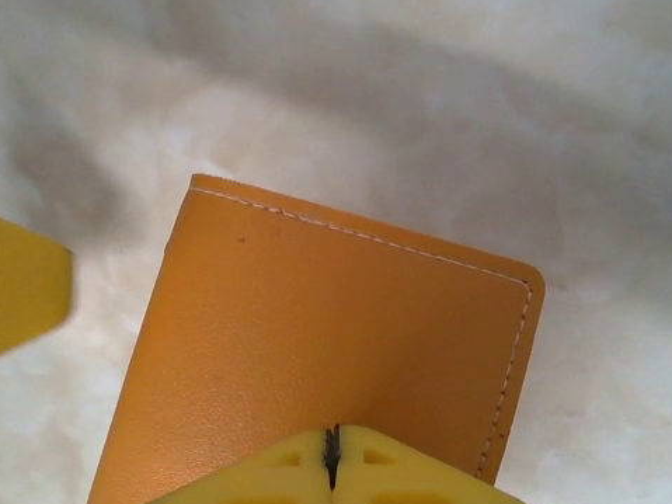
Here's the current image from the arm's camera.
- How far is the surface at (519,483) to the surface at (79,44)?
- Around 8.4 inches.
- Estimate the distance between the camera and the surface at (344,45).
- Somewhere near 6.7 inches.
- Compute the depth of the surface at (254,447) in camera coordinates.
- 4.0 inches from the camera.
- the surface at (519,483) or the surface at (79,44) nearer to camera
- The surface at (519,483) is closer.
- Under 1.9 inches from the camera, the surface at (155,309)? Answer yes or no.
- No.
- The surface at (414,212) — depth?
- That's 6.5 inches.
- How much distance separates the camera from the surface at (216,310)?
- About 4.1 inches.
